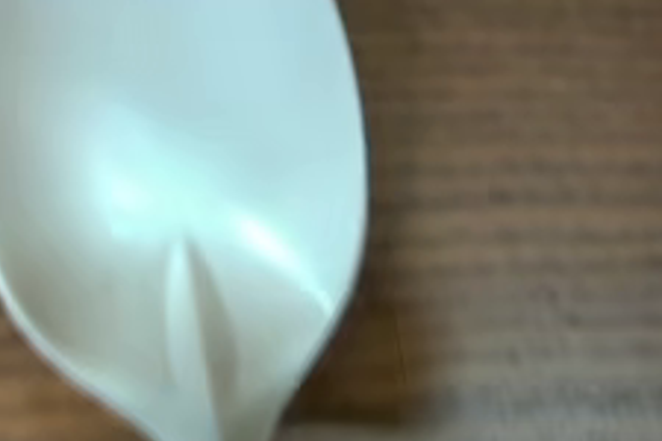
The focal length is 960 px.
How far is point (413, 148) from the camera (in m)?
0.103
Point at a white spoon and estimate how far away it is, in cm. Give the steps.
Position in the image: (160, 133)
Edges: (3, 300), (359, 249)
Size in the image = √((359 − 3)² + (300 − 249)²) = 360 px
True size ≈ 3.4 cm
Depth = focal length × true size ÷ size in the image = 960 × 3.4 ÷ 360 = 9.1 cm
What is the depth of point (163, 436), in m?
0.099
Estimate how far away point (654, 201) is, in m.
0.109
